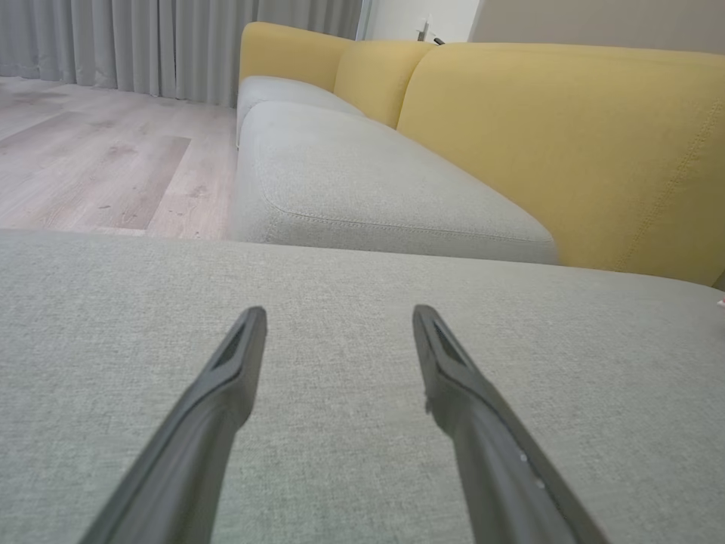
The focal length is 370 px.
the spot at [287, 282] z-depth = 0.27 metres
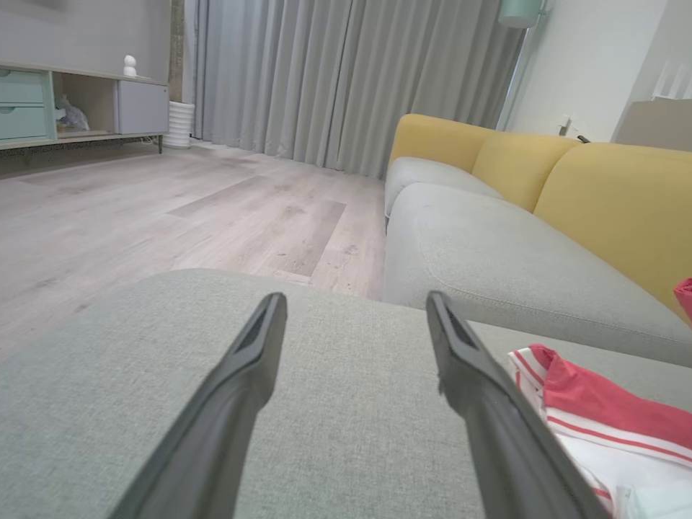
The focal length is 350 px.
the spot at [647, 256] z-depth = 0.85 metres
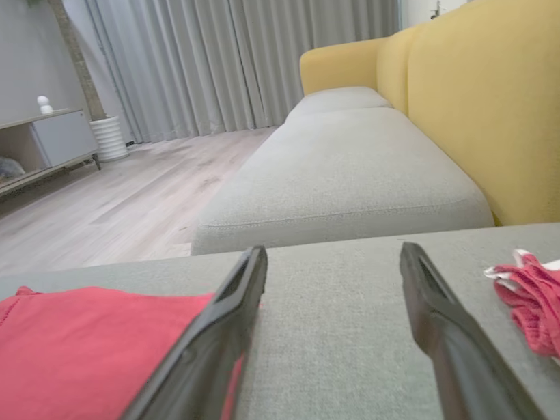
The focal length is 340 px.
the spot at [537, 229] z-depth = 0.36 metres
